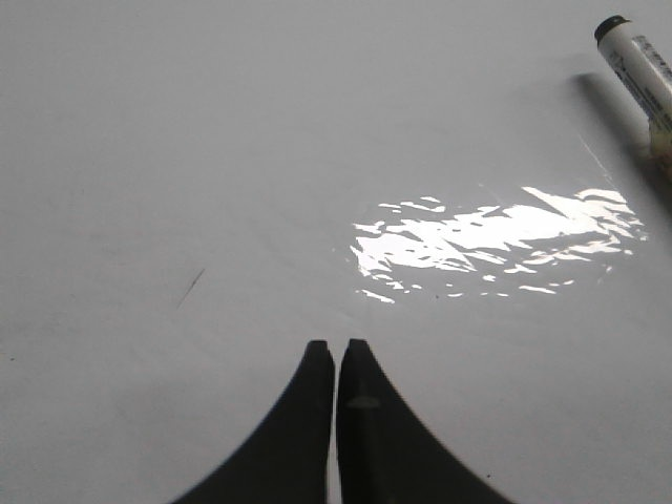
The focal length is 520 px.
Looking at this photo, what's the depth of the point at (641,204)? About 0.206 m
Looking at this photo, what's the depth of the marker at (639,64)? About 0.207 m
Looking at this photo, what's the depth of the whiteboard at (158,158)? About 0.224 m
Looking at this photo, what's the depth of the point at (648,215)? About 0.204 m
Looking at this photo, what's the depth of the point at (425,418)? About 0.173 m
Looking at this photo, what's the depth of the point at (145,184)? About 0.219 m
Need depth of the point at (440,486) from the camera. About 0.064 m
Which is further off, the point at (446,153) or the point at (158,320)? The point at (446,153)
